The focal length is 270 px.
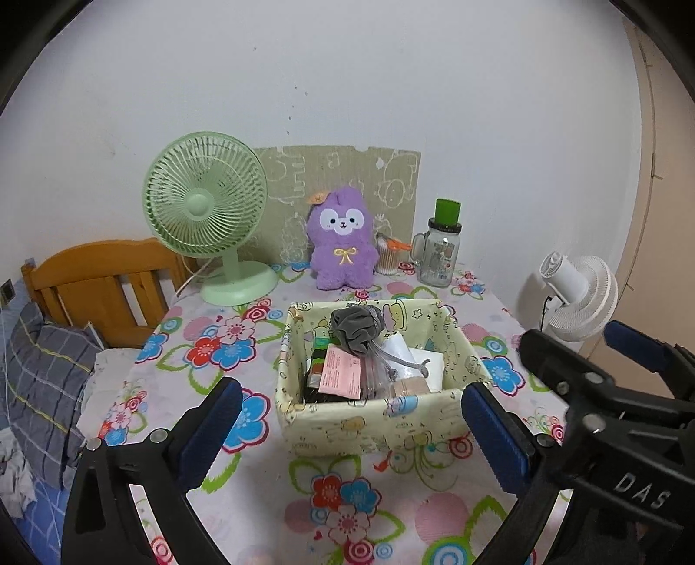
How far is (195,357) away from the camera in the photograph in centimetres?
36.1

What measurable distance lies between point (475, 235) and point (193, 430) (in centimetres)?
75.1

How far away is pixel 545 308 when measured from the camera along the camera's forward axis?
642mm

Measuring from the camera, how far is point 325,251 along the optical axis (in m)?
0.519

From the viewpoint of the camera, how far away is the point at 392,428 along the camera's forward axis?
219 millimetres

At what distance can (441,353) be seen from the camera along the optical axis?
30.7 cm

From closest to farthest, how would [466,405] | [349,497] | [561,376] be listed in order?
[561,376] → [466,405] → [349,497]

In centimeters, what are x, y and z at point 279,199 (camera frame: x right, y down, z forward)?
(-16.2, -23.9, 56.5)

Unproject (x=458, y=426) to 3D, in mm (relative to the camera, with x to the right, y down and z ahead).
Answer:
(112, 127, 239)

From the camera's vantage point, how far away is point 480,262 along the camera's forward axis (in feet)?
2.329

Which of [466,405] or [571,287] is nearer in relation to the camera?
[466,405]

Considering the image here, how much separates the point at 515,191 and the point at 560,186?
0.689 ft

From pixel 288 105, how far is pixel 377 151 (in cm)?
22.6

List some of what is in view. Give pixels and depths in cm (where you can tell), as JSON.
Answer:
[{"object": "grey drawstring pouch", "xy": [354, 332], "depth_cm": 28.2}, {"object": "purple plush toy", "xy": [342, 241], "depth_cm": 51.4}, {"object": "pink packet", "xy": [341, 372], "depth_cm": 26.6}, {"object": "wooden headboard", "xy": [100, 286]}, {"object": "green desk fan", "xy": [206, 217], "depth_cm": 34.8}, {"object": "green lid", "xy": [447, 212], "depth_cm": 48.8}]

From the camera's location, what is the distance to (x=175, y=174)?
302 mm

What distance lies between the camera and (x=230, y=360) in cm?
36.3

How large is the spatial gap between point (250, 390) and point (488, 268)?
0.712 metres

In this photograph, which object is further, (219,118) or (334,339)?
(219,118)
